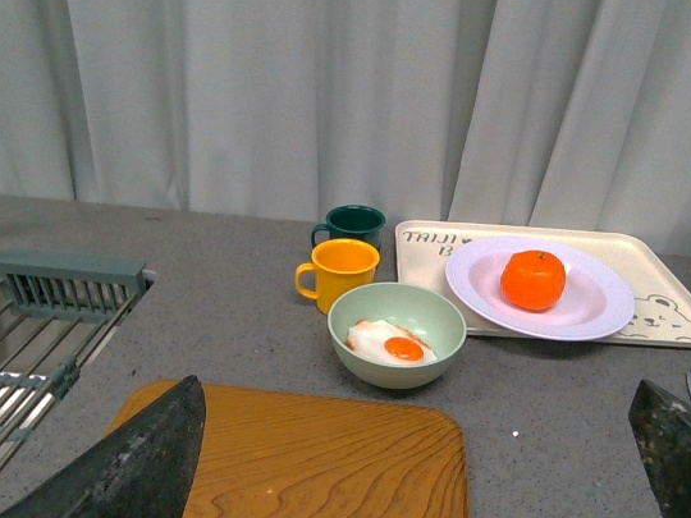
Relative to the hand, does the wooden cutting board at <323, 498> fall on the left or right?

left

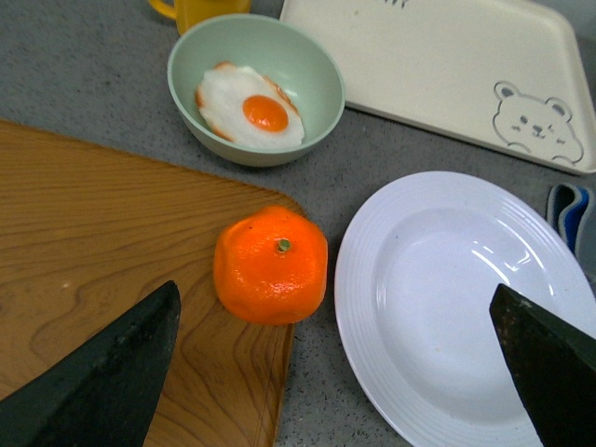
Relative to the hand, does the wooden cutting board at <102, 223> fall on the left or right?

left

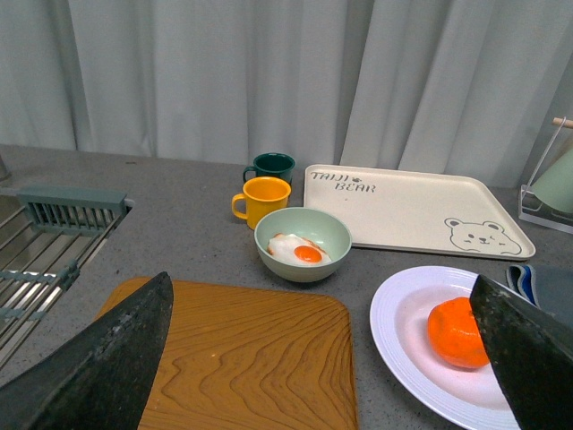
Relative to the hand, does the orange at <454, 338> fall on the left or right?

right

